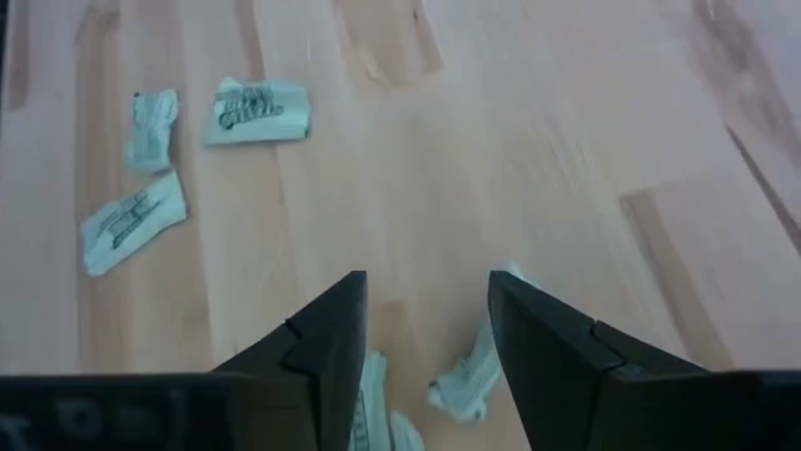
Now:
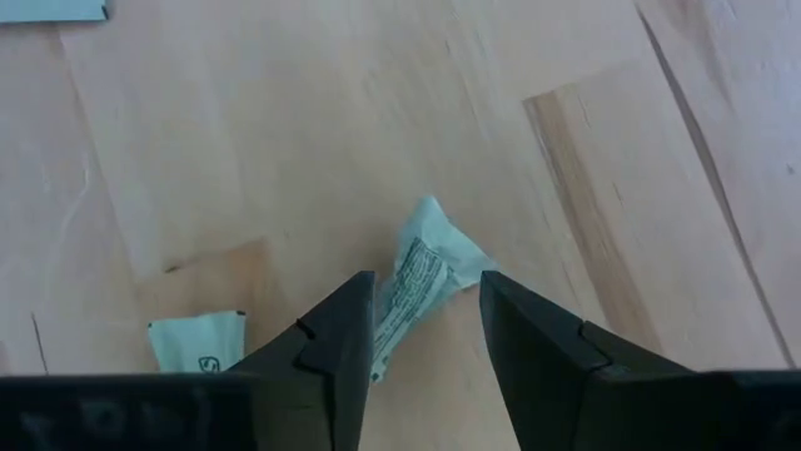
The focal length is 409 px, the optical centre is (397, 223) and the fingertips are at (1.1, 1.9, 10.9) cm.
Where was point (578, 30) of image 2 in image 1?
[669, 141]
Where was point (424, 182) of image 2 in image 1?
[531, 261]
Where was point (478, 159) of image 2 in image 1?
[579, 244]
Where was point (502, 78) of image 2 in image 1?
[600, 178]
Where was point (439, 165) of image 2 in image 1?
[544, 248]
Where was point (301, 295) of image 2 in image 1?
[427, 344]
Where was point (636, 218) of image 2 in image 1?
[734, 303]
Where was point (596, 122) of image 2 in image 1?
[689, 217]
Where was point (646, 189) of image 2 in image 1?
[743, 278]
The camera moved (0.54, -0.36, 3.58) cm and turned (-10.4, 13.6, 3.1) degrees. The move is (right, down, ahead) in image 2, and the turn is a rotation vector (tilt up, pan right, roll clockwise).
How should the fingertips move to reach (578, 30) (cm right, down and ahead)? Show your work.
Same point in image 1: (669, 141)
Lens distortion: small
Without the rotation = (669, 141) rotated by (10.4, -13.6, -3.1) degrees = (550, 63)
Parallax in y = 63 - 30 = 33 px
Pixels from centre = 63 - 223 = -160 px
Depth = (focal length · move down - pixels from centre · move ahead) / parallax = (409 · (-0.36) - (-160) · 3.58) / 33 = (-147.24 - (-572.8)) / 33 = 425.56 / 33 = 12.9 cm
Right of the camera = (x - centre x) · depth / focal length = (578 - 397) · 12.9 / 409 = 5.7 cm
Down from the camera = (y - centre y) · depth / focal length = (30 - 223) · 12.9 / 409 = -6.1 cm
Offset = (right, down, depth) - fingertips = (5.7, -6.1, 12.9) - (1.1, 1.9, 10.9) = (4.6, -8.0, 2.0) cm
Between the fingers? no
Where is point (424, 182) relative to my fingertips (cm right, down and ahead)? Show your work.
Same point in image 1: (531, 261)
Lens distortion: small
Without the rotation = (531, 261) rotated by (10.4, -13.6, -3.1) degrees = (429, 182)
Parallax in x = 429 - 424 = 5 px, too small to triangulate
Depth by eye ≈ 12.3 cm
Right of the camera = (x - centre x) · depth / focal length = (424 - 397) · 12.3 / 409 = 0.8 cm
Down from the camera = (y - centre y) · depth / focal length = (182 - 223) · 12.3 / 409 = -1.2 cm
Offset = (right, down, depth) - fingertips = (0.8, -1.2, 12.3) - (1.1, 1.9, 10.9) = (-0.3, -3.1, 1.4) cm
Between the fingers? no
